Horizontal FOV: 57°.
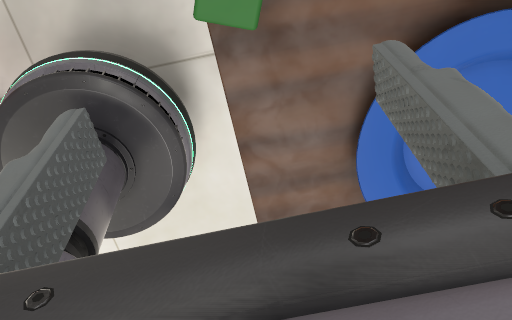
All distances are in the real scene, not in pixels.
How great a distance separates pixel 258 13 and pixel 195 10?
4.7 cm

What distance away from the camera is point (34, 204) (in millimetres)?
133

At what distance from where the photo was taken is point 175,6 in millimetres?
1096

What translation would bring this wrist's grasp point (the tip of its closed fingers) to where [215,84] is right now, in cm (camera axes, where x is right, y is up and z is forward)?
(-9.4, 17.0, 101.3)

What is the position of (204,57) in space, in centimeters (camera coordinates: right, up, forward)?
(-12.7, 25.3, 116.0)

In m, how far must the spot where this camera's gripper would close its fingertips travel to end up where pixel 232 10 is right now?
0.192

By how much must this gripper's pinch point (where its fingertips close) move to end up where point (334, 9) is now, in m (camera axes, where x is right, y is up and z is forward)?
(0.077, 0.108, 0.221)

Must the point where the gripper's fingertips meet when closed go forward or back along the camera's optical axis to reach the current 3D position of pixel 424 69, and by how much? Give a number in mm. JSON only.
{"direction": "back", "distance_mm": 42}

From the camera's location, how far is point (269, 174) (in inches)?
19.21

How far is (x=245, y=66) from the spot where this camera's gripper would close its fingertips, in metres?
0.252

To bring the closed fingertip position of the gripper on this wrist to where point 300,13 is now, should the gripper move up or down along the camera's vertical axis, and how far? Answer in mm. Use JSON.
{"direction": "up", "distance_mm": 105}

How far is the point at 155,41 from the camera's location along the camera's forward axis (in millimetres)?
1135

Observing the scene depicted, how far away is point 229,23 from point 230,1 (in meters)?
0.016

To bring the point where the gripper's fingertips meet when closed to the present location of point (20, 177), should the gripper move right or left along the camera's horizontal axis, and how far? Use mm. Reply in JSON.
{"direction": "left", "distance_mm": 59}

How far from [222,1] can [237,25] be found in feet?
0.069

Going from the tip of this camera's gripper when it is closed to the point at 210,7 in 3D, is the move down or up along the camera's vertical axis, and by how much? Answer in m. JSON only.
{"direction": "up", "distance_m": 0.092}

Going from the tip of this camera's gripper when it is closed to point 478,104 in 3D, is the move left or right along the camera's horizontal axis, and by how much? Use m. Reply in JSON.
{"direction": "right", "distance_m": 0.064}

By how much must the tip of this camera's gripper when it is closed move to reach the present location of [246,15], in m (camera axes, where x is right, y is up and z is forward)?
(0.002, 0.087, 0.171)

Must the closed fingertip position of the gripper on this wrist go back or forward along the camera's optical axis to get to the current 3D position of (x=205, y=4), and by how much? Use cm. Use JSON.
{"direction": "forward", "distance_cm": 16.6}

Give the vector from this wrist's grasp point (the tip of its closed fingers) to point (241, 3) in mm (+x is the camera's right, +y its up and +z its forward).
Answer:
(-2, 95, 167)
